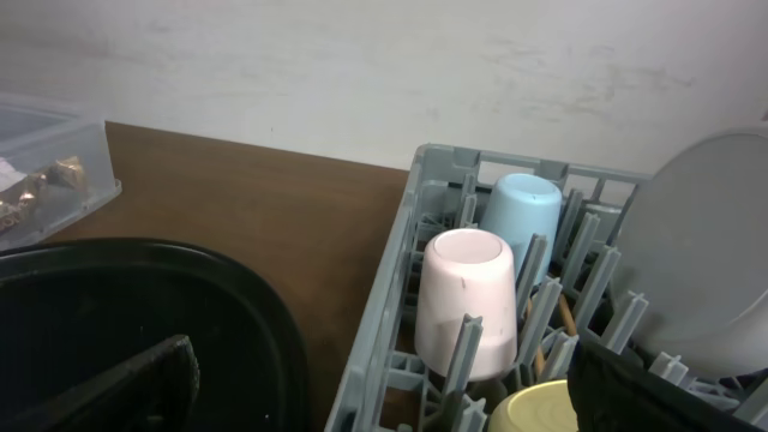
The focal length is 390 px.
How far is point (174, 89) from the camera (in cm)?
66.1
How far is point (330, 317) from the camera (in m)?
0.341
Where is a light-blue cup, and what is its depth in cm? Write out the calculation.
Position in the image: (521, 215)
Edge pixels: (484, 213), (554, 234)
Span in pixels = √((554 - 484)² + (234 - 213)²) = 73 px
Physical span ≈ 6.1 cm
Distance = focal length × physical span / span in pixels = 390 × 6.1 / 73 = 32.6 cm
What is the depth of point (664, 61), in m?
0.491
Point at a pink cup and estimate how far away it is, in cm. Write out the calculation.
Position in the image: (468, 270)
Edge pixels: (418, 304), (514, 304)
Span in pixels = 514 - 418 = 96 px
Physical span ≈ 6.3 cm
Distance = focal length × physical span / span in pixels = 390 × 6.3 / 96 = 25.6 cm
